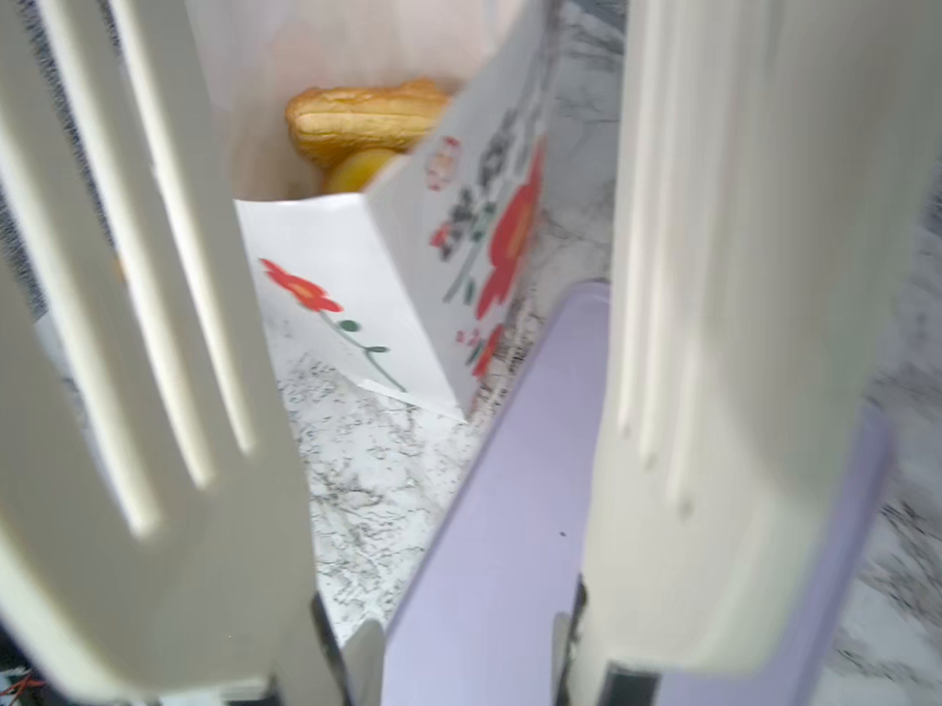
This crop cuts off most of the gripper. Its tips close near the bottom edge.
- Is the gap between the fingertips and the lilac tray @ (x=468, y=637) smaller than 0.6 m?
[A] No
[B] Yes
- [B] Yes
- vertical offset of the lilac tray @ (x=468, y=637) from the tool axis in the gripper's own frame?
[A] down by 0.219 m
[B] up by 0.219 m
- [A] down by 0.219 m
